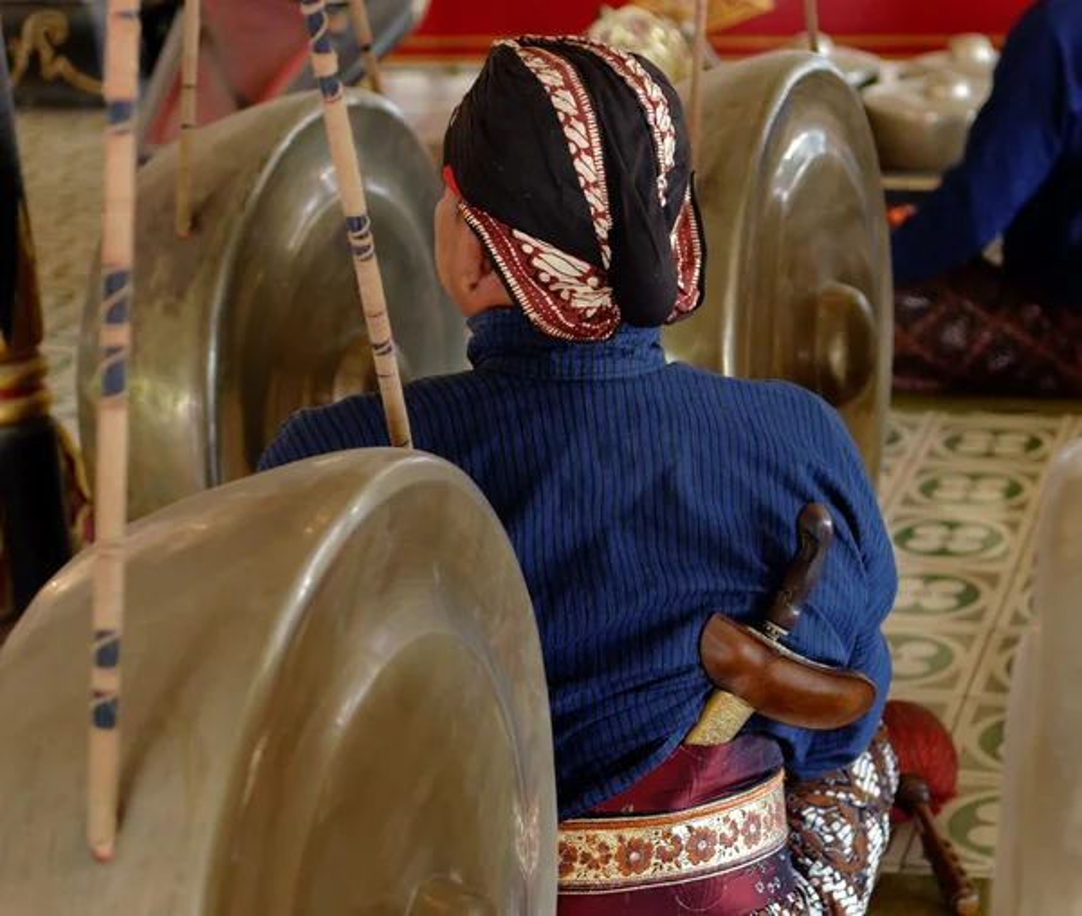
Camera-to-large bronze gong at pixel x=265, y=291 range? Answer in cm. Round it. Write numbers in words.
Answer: Two hundred ninety-five centimetres.
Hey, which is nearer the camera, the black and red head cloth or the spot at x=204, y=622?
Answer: The spot at x=204, y=622.
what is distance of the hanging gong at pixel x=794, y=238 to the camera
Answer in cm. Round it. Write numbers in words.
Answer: Three hundred thirty-six centimetres.
